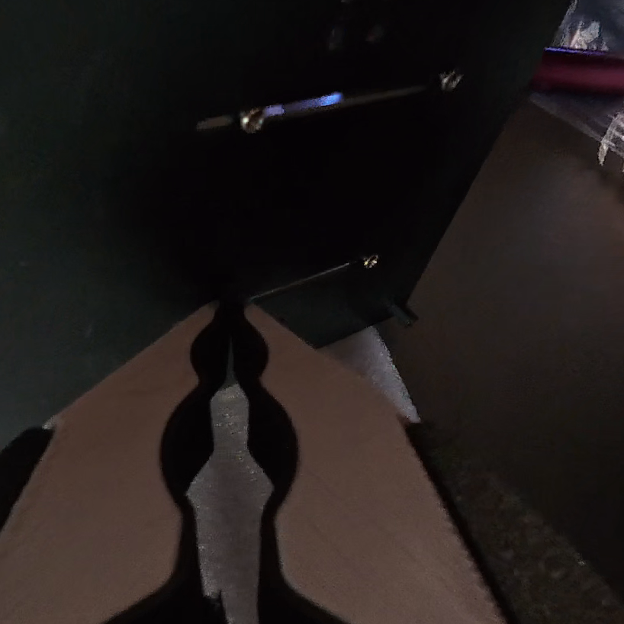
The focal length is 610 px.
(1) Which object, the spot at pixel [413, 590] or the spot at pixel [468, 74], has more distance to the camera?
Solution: The spot at pixel [468, 74] is further away.
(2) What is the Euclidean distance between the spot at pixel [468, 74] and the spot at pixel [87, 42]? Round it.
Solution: Around 4 inches.
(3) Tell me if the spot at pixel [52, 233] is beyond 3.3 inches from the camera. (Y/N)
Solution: Y
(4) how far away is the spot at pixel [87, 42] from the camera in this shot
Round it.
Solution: 3 inches or so.
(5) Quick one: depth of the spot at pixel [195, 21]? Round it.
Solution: The spot at pixel [195, 21] sits about 4 inches away.
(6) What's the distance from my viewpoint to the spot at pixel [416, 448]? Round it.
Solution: Looks like 4 inches.
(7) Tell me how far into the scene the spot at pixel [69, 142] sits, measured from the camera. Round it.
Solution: Its depth is about 4 inches.
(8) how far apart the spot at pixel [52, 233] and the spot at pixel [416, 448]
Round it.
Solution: ~3 inches
